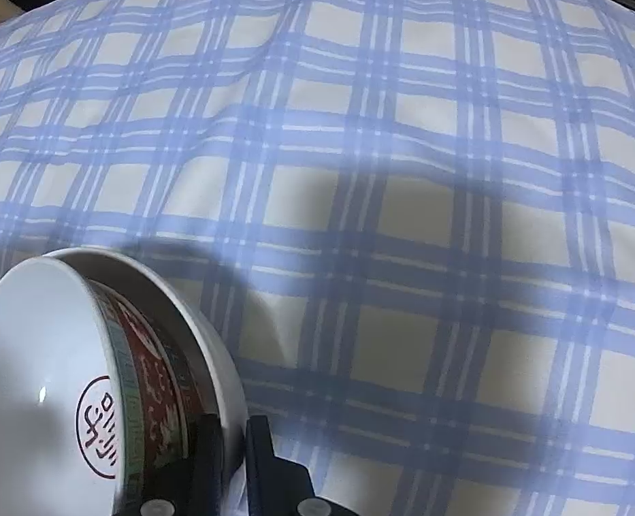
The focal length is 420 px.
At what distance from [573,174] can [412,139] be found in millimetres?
76

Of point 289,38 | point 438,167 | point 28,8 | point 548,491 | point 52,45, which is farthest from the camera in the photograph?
point 28,8

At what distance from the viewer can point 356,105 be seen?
7.38 inches

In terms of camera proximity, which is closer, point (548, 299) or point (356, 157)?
point (548, 299)

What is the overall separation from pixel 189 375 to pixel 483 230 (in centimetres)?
12.3

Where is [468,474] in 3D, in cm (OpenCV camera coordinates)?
(6.0, 7.6, 13.4)

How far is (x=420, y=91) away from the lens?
0.618 feet

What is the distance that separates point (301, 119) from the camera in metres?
0.187

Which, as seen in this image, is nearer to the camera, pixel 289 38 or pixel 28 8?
pixel 289 38

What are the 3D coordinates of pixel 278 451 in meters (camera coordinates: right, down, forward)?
(-0.013, 0.074, 0.150)

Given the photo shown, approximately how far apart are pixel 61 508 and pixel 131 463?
0.279ft

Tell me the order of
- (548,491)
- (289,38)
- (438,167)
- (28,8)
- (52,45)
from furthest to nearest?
1. (28,8)
2. (52,45)
3. (289,38)
4. (438,167)
5. (548,491)

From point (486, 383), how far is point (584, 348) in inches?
1.74

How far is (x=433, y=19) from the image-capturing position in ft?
0.667

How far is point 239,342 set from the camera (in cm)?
16.5

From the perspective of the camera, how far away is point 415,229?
6.49 inches

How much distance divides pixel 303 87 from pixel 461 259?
0.107 meters

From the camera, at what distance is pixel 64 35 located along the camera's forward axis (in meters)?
0.259

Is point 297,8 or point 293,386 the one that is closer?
point 293,386

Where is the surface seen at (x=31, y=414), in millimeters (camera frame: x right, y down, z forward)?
(-118, 63, 136)

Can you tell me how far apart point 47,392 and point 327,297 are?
0.122 metres

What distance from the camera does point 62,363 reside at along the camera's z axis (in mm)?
140

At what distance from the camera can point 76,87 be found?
0.232m
